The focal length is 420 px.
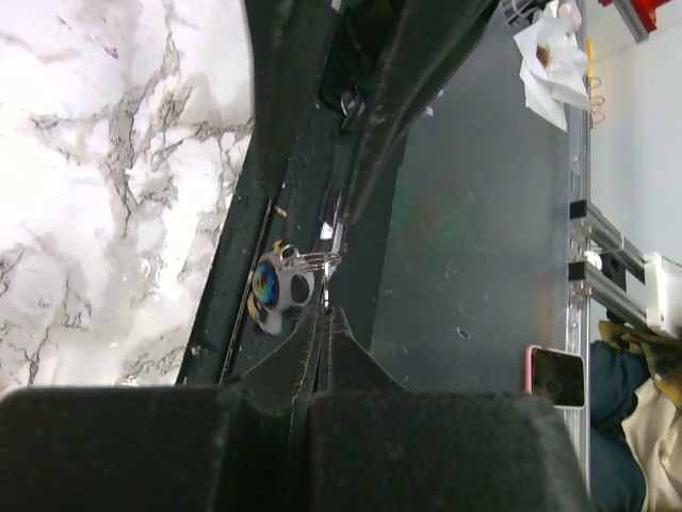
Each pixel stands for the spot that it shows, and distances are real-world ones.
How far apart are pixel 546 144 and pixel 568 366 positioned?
35.0 cm

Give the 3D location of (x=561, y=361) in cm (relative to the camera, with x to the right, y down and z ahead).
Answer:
(31.1, 14.3, 59.3)

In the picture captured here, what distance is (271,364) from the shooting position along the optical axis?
0.09 m

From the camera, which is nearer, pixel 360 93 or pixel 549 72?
pixel 360 93

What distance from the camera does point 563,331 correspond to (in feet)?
2.04

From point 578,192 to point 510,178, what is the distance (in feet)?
0.72

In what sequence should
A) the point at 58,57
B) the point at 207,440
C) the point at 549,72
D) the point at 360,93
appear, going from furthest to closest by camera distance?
the point at 549,72 → the point at 360,93 → the point at 58,57 → the point at 207,440

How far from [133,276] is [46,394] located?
0.850ft

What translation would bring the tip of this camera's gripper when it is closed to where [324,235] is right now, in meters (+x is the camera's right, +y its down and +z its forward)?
(-0.011, -0.042, 0.221)

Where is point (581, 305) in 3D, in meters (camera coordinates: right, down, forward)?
(0.383, 0.072, 0.668)

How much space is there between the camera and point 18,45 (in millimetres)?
247

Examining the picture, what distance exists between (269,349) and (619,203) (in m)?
2.28

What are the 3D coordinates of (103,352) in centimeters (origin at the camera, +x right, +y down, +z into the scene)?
(-14.6, 5.5, 25.1)

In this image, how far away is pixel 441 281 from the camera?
45.8 centimetres

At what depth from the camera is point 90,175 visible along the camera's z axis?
26.0 centimetres

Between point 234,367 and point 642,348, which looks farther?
point 642,348

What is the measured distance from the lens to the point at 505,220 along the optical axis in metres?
0.56

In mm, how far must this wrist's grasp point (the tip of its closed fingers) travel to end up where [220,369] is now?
178

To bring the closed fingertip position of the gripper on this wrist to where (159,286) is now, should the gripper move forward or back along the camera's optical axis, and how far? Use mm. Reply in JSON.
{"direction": "forward", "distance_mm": 128}

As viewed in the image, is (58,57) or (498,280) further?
(498,280)

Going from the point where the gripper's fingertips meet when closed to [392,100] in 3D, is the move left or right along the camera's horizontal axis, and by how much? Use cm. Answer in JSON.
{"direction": "right", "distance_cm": 1.8}

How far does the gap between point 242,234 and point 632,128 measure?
2.50m

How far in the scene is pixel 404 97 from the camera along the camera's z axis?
0.10m

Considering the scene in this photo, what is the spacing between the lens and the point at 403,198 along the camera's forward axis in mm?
437

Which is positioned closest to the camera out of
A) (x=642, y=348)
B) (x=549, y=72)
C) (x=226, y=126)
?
(x=226, y=126)

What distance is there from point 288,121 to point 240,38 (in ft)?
0.90

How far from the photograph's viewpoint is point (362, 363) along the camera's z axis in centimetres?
9.1
